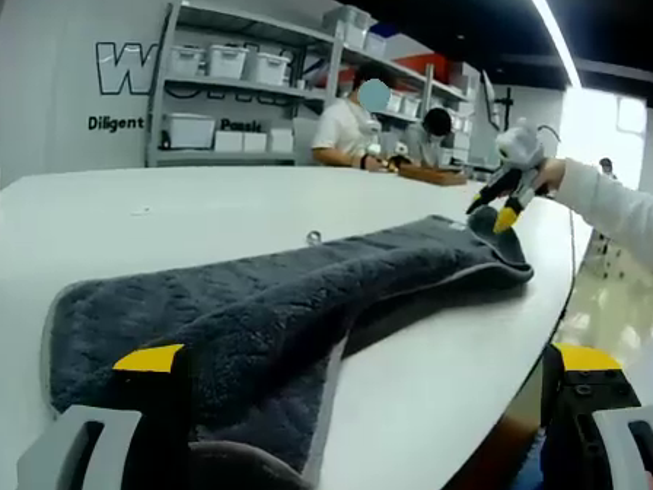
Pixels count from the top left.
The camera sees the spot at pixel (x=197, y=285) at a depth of 0.3 m.
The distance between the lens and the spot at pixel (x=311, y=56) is 3.0 m.
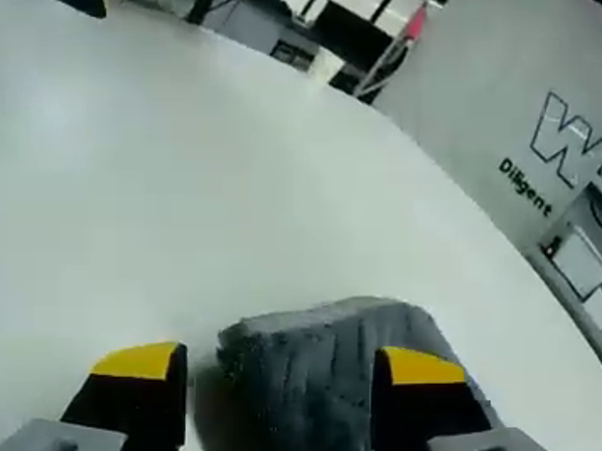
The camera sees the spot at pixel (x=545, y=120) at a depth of 2.1 m.
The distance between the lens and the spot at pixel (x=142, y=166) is 0.2 m.
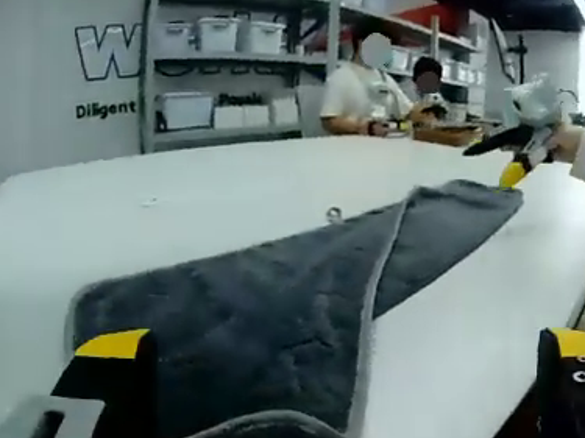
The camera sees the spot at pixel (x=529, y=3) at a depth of 3.4 m.
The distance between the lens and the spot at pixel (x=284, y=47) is 3.0 m.
